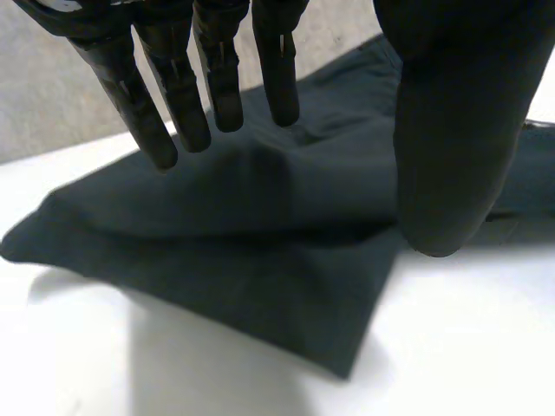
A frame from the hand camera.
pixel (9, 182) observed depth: 20.0 in.
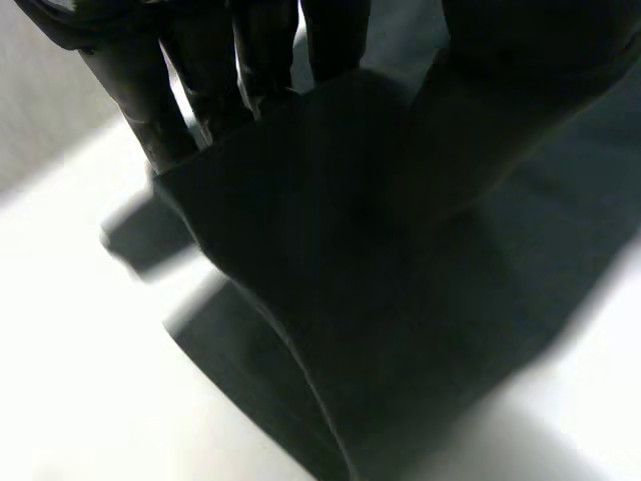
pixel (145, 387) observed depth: 12.4 in.
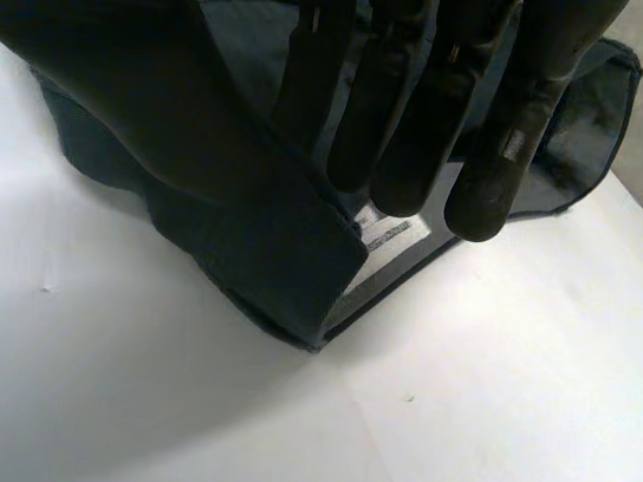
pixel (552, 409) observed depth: 8.0 in.
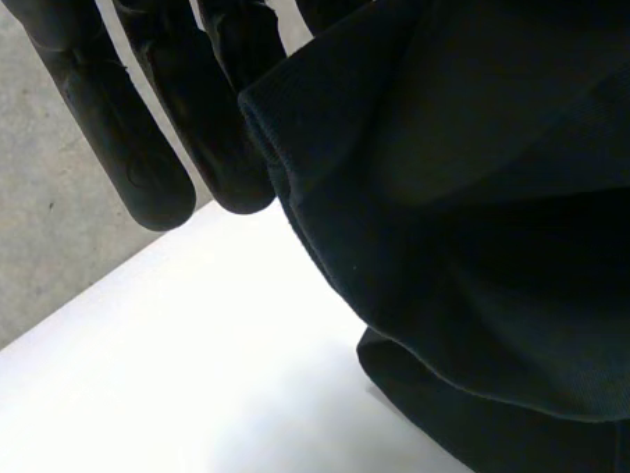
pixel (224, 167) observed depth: 5.4 in.
